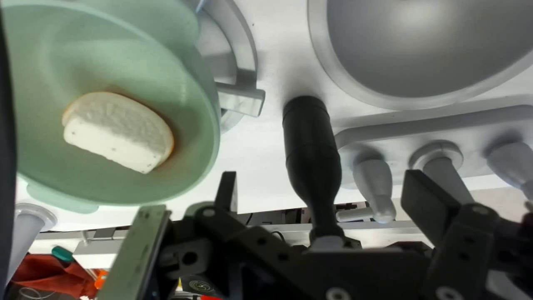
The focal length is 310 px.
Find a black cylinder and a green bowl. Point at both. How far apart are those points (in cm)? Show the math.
Black cylinder: at (311, 153), depth ≈ 18.1 cm
Green bowl: at (89, 46), depth ≈ 16.6 cm
Gap in the image plane ≈ 13.6 cm
Depth gap = 18.1 − 16.6 = 1.5 cm
Distance = √(gap in the image plane² + depth gap²) = √(13.6² + 1.5²) = 13.7 cm
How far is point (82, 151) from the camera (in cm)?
18.9
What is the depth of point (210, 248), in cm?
10.0
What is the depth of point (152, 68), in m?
0.176
